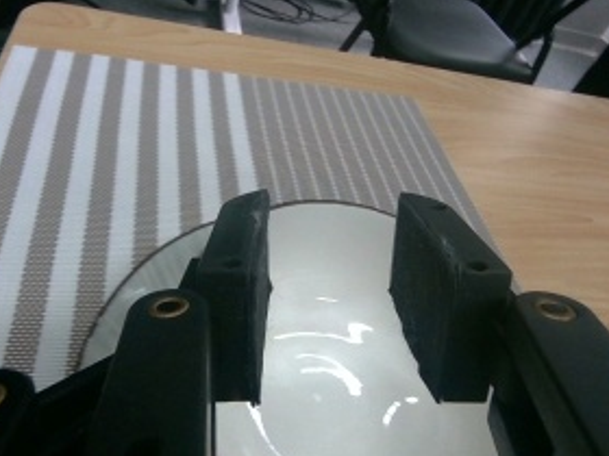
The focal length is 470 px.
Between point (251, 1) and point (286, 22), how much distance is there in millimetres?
184

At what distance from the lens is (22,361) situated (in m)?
0.18

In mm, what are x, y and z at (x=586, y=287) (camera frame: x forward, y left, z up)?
(302, -177, -38)

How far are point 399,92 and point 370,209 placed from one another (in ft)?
0.85

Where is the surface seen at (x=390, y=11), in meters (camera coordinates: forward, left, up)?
(1.025, -0.187, 0.472)

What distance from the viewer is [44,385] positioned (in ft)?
0.58

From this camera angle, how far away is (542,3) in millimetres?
2196

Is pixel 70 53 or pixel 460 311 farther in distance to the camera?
pixel 70 53

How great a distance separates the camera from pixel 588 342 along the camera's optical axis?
6.2 centimetres

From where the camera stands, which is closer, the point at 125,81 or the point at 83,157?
the point at 83,157

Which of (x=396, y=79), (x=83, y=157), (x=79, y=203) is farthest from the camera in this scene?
(x=396, y=79)

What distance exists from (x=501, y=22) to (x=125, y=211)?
2465mm

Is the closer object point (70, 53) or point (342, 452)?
point (342, 452)

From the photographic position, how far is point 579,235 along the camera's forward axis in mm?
339

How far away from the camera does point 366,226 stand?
17.9cm

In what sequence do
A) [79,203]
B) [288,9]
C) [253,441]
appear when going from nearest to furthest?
[253,441]
[79,203]
[288,9]

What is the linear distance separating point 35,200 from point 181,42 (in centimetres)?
19.0

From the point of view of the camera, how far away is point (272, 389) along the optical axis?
18.8 centimetres

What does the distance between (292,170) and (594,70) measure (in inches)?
57.64

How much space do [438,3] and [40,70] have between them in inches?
42.67

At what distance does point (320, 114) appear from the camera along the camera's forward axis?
0.35 meters

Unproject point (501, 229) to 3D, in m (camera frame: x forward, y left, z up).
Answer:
(0.318, -0.131, -0.001)

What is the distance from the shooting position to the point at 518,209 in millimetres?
338
